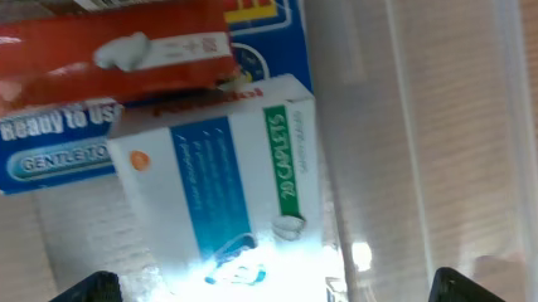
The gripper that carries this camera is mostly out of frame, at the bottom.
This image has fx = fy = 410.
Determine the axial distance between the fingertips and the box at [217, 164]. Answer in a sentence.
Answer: The box at [217, 164] is 0.6 in ahead.
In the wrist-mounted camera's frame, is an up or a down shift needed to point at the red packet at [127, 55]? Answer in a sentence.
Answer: It has to go up to point at the red packet at [127, 55].
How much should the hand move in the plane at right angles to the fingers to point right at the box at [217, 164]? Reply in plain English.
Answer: 0.4 in left and 1.0 in up to line up with the box at [217, 164].
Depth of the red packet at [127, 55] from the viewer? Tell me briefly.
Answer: Roughly 3.7 in from the viewpoint.
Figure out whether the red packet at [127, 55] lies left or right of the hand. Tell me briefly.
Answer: Left, no doubt.
